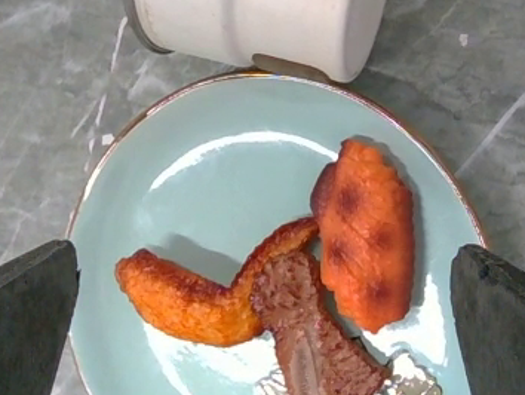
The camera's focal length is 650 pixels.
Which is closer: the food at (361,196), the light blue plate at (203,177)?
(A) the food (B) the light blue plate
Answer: (A) the food
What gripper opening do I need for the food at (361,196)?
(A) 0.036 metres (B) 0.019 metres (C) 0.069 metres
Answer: (A) 0.036 metres
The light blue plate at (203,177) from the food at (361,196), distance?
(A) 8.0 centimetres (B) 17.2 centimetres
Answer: (A) 8.0 centimetres
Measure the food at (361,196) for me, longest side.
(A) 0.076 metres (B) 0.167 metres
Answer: (A) 0.076 metres
